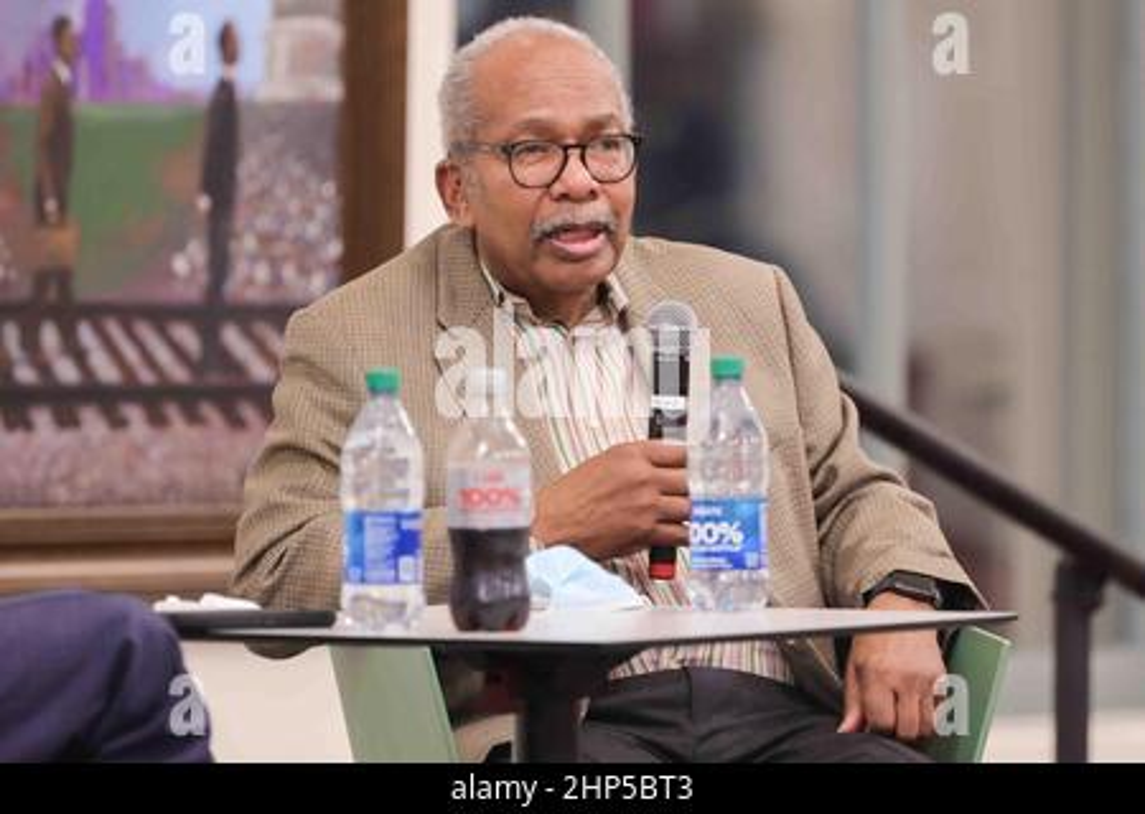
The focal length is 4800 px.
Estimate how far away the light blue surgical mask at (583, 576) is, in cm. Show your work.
Opposite edges: (531, 600), (647, 601)
Actual span ≈ 12.8 cm
Span in the image = √((647 - 531)² + (601 - 600)²) = 116 px
Distance from the camera = focal length × actual span / span in the image = 4800 × 12.8 / 116 = 529.7 cm
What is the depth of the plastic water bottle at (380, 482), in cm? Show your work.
Opposite edges: (382, 366), (380, 630)
Actual span ≈ 27.2 cm
Span in the image = √((382 - 380)² + (630 - 366)²) = 264 px
Distance from the camera = focal length × actual span / span in the image = 4800 × 27.2 / 264 = 494.5 cm
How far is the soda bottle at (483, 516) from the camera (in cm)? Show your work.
Opposite edges: (490, 370), (488, 632)
Actual span ≈ 26.5 cm
Span in the image = √((490 - 488)² + (632 - 370)²) = 262 px
Distance from the camera = focal length × actual span / span in the image = 4800 × 26.5 / 262 = 485.5 cm
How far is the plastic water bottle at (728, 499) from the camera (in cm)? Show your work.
Opposite edges: (732, 355), (728, 611)
Actual span ≈ 28.8 cm
Span in the image = √((732 - 728)² + (611 - 355)²) = 256 px
Distance from the camera = focal length × actual span / span in the image = 4800 × 28.8 / 256 = 540.0 cm
